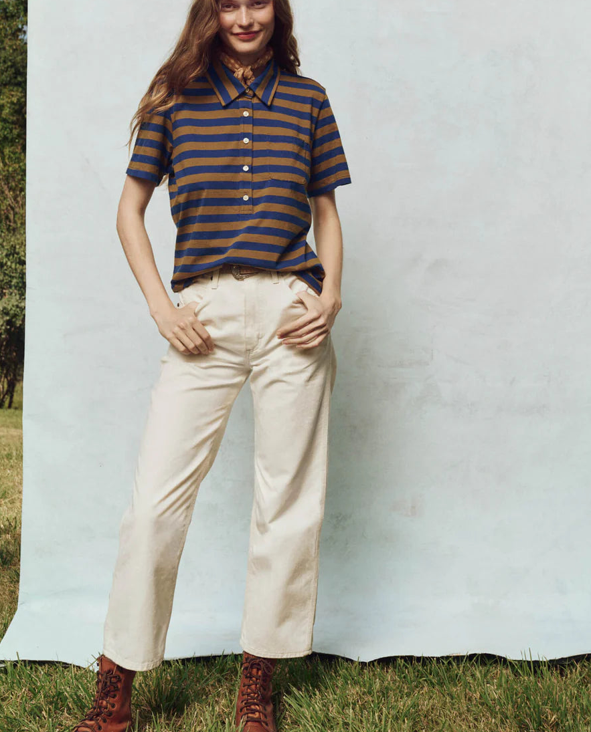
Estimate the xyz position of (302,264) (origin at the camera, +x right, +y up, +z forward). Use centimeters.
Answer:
(2, 22, 180)

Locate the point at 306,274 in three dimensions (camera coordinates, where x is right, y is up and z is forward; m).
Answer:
(0.02, 0.21, 1.83)

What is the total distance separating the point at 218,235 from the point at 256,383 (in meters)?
0.35

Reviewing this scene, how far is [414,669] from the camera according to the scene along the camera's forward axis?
236 cm

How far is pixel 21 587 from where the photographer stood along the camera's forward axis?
251cm

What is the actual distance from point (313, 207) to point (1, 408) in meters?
9.98

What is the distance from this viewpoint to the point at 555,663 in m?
2.46

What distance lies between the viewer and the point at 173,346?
71.4 inches

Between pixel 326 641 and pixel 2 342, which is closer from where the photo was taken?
pixel 326 641

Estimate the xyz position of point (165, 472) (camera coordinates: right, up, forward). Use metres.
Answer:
(-0.28, -0.23, 1.76)

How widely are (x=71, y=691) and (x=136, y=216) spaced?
46.4 inches

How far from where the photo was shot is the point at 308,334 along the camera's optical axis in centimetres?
179

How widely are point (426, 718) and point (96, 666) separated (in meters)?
0.91

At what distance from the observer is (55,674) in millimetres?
2179

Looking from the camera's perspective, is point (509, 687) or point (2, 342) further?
point (2, 342)

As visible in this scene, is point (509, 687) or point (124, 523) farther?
point (509, 687)

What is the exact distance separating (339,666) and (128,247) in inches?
52.3

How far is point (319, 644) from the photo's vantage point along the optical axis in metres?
2.45

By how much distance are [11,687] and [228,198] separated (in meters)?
1.37

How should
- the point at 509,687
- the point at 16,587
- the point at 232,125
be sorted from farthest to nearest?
the point at 16,587 > the point at 509,687 > the point at 232,125

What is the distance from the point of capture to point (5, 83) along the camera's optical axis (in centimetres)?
1235

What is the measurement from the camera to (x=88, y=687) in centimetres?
205

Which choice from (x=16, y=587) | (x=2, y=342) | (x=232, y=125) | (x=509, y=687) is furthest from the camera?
(x=2, y=342)
